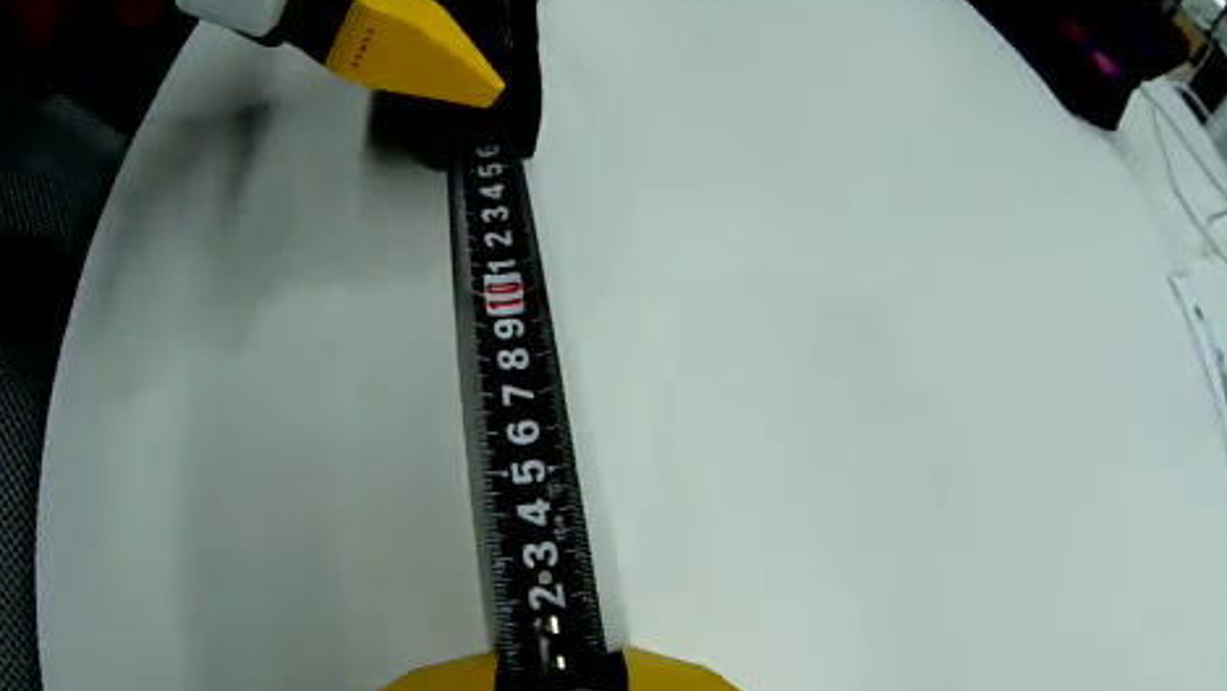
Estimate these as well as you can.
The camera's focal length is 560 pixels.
Q: More than 1 cm wide: is that true of the tape measure? Yes or no?
A: Yes
